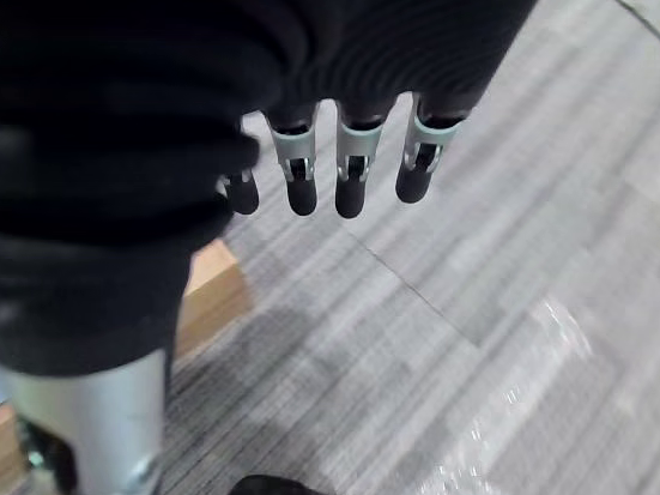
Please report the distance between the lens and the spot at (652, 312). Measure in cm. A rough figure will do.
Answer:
69 cm
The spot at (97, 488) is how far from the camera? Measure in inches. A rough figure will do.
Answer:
4 in
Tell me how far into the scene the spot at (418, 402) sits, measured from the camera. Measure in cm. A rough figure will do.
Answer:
58 cm
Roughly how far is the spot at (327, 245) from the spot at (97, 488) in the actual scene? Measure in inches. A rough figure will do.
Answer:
22 in
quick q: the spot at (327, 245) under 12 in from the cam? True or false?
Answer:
false
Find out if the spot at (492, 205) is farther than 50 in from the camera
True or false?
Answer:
false
